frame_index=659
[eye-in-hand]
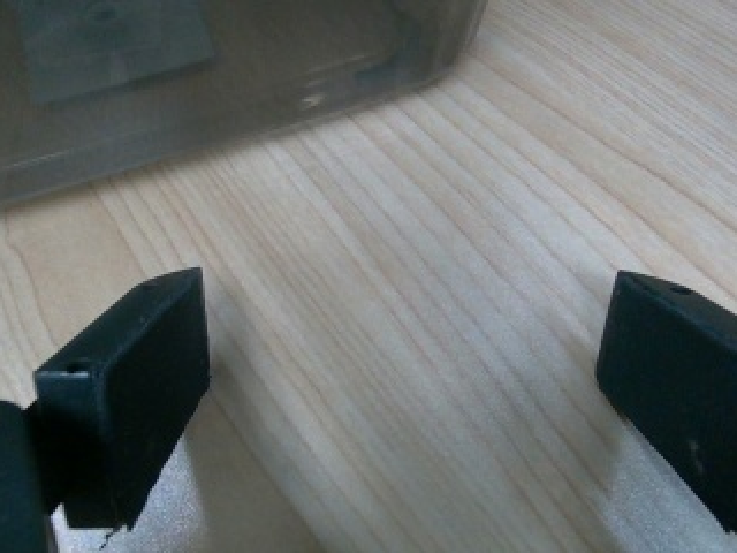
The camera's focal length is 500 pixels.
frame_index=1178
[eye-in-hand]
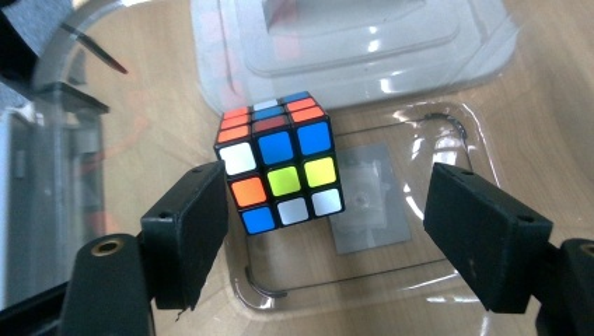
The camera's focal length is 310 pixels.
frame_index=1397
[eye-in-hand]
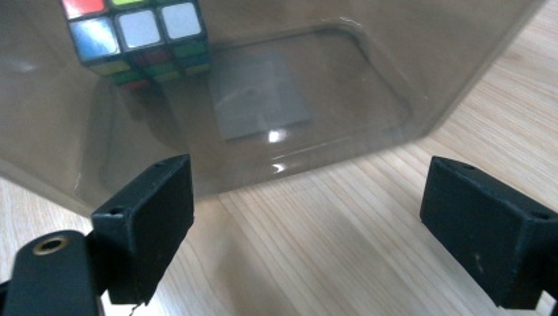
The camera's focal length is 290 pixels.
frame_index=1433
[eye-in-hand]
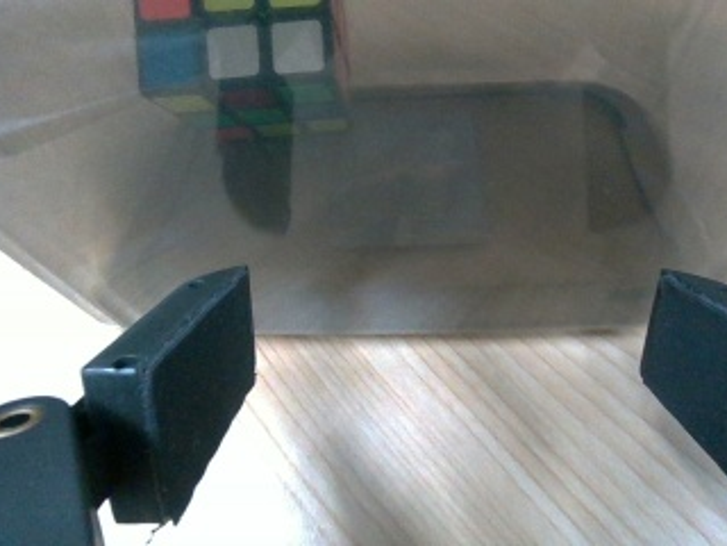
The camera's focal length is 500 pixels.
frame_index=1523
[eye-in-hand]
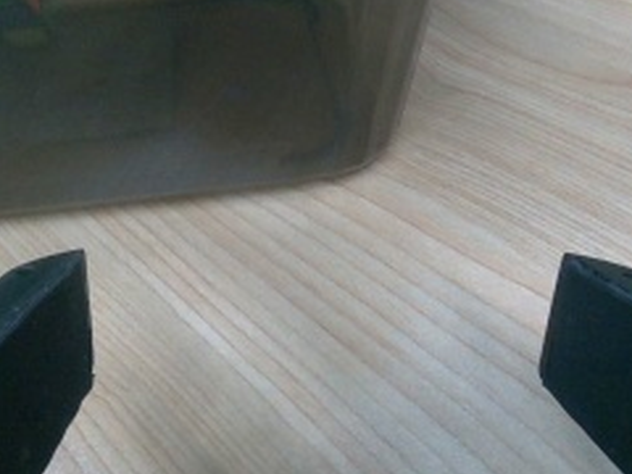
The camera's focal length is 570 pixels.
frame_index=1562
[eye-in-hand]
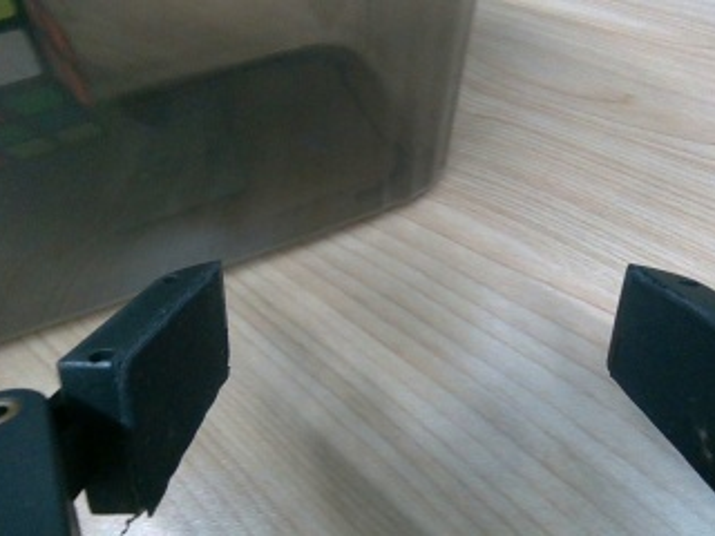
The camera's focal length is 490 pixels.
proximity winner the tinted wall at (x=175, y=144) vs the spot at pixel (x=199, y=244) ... the tinted wall at (x=175, y=144)
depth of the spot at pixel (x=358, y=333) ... 14.1 centimetres
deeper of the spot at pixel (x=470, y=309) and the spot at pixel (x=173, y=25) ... the spot at pixel (x=470, y=309)
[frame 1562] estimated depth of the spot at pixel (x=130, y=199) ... 13.7 centimetres
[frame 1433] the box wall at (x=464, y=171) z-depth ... 8.7 centimetres
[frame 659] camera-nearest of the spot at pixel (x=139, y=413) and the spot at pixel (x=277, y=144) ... the spot at pixel (x=139, y=413)
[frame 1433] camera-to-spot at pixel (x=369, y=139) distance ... 8.2 centimetres
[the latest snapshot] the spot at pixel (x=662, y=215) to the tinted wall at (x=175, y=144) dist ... 15.2 centimetres
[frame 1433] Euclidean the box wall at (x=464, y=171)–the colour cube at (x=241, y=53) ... 4.1 centimetres
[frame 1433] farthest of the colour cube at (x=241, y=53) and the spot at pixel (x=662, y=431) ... the spot at pixel (x=662, y=431)
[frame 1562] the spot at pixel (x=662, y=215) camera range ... 15.6 centimetres
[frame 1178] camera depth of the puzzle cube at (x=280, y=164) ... 14.7 centimetres
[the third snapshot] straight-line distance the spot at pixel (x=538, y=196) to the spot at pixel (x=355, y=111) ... 9.5 centimetres
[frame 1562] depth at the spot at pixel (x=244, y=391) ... 13.4 centimetres
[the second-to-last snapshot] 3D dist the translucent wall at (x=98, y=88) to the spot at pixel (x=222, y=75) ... 3.0 centimetres
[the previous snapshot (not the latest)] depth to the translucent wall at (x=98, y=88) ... 13.4 centimetres
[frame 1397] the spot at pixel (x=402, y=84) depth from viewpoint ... 18.0 centimetres
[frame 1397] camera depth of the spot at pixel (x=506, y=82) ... 17.7 centimetres
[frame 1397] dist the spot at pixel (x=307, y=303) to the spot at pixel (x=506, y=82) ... 18.0 centimetres
